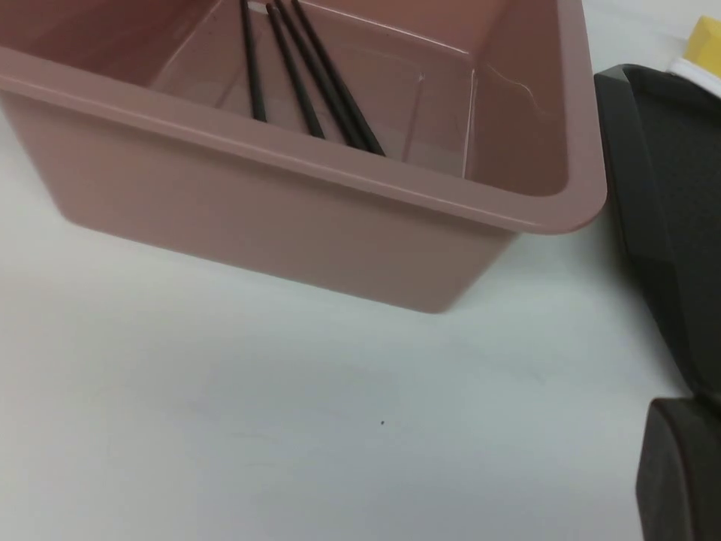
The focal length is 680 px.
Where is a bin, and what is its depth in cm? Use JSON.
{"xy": [506, 134], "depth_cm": 33.2}
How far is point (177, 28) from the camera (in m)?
0.374
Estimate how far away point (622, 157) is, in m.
0.370
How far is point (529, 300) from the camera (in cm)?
31.4
